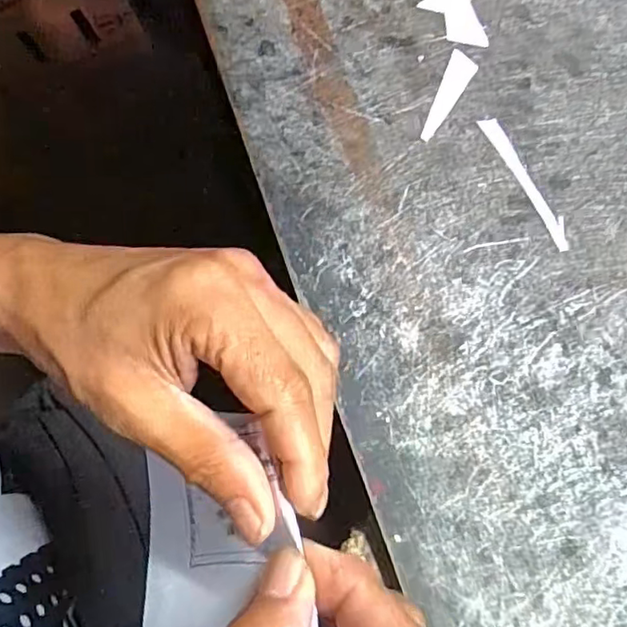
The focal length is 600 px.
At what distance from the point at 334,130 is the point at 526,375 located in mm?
146

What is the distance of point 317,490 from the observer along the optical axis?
0.612ft

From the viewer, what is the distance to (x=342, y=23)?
1.015 ft

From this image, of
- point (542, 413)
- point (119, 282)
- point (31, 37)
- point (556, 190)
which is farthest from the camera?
point (31, 37)

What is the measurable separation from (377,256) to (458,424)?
8.2cm

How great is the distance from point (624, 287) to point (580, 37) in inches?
5.32

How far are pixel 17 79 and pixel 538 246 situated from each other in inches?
55.39

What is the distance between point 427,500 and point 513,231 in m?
0.128

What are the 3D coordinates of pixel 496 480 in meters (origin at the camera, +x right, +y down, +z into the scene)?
(0.074, 0.068, 0.242)

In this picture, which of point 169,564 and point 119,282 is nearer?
point 119,282

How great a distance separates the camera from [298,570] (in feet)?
0.590

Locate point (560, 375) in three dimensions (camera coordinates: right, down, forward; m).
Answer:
(0.106, 0.026, 0.256)

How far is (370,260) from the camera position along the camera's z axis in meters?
0.271

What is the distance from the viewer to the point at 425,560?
23.0 centimetres

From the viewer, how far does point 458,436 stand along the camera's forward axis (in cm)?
24.7

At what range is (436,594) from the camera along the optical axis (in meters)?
0.227

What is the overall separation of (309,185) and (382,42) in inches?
3.57

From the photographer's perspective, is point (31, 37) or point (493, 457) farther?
point (31, 37)

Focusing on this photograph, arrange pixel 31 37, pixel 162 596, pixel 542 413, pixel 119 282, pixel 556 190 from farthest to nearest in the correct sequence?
pixel 31 37
pixel 556 190
pixel 542 413
pixel 162 596
pixel 119 282

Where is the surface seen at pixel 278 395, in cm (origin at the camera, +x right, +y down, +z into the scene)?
(-1.1, 2.5, 18.0)

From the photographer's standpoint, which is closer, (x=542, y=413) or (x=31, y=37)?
(x=542, y=413)

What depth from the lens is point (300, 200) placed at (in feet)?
0.919

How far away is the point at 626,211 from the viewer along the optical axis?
275 millimetres
